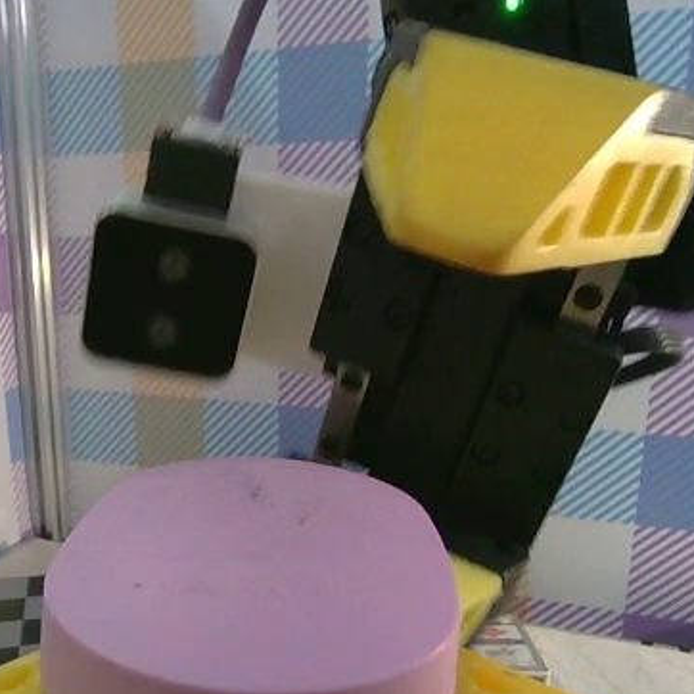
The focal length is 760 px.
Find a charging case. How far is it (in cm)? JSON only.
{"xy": [246, 662], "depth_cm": 5.8}
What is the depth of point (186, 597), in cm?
6.4
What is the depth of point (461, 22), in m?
0.215
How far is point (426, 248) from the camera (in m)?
0.096
